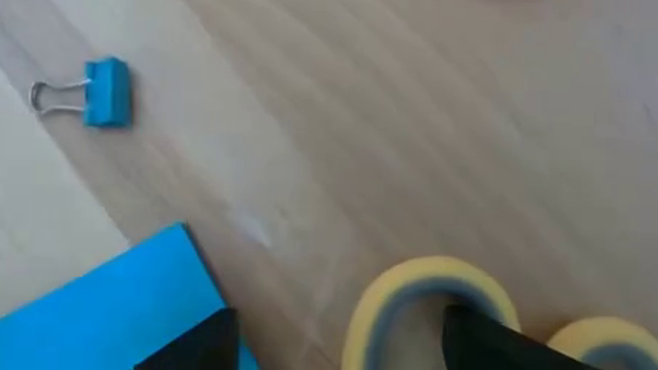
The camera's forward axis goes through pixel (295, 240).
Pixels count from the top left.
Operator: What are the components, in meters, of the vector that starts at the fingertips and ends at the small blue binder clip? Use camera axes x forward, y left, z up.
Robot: -0.006, 0.052, 0.047
